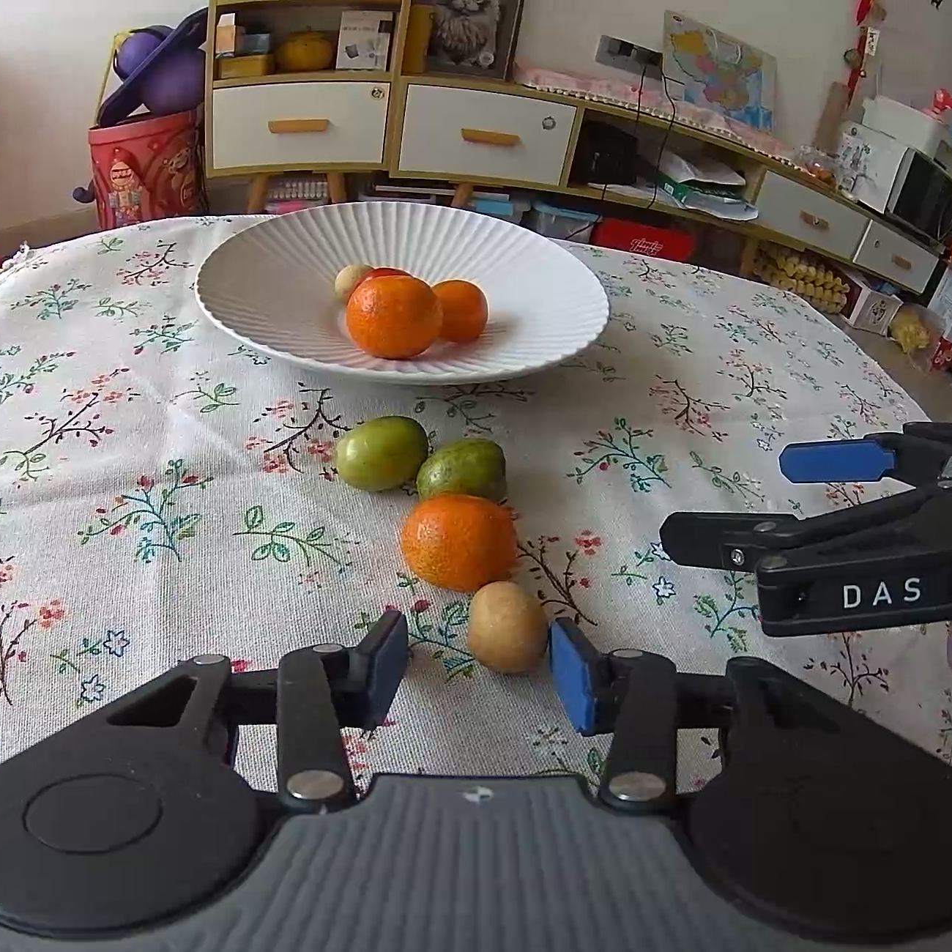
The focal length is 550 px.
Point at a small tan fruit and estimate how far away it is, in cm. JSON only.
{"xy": [507, 627], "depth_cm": 14.9}
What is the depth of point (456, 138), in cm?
93.6
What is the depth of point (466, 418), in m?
0.237
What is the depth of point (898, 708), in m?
0.165
